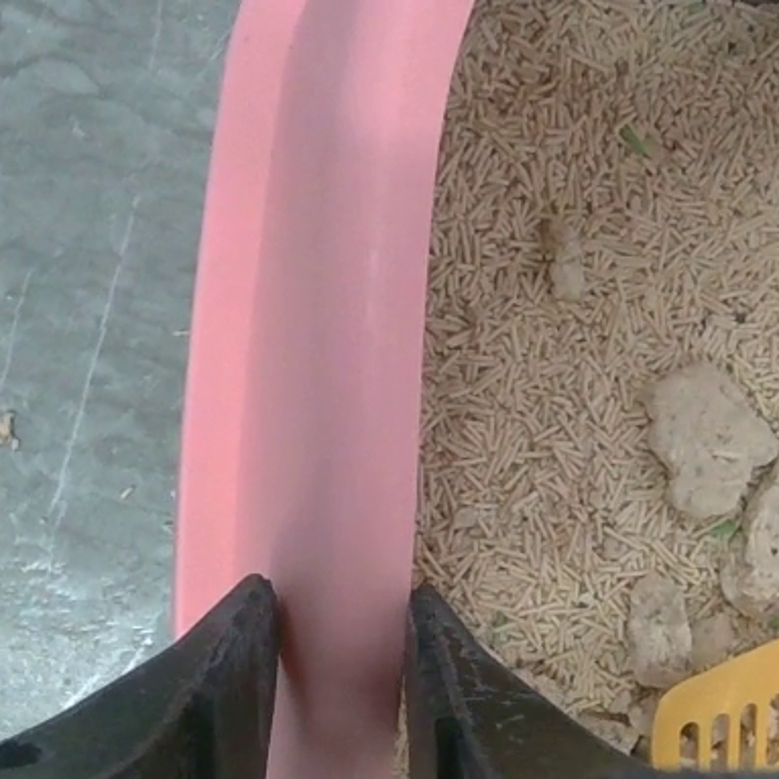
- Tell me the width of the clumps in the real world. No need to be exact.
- 3 cm
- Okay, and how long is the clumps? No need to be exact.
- 4 cm
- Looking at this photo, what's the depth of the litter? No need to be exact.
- 22 cm
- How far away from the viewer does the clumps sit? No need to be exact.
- 23 cm
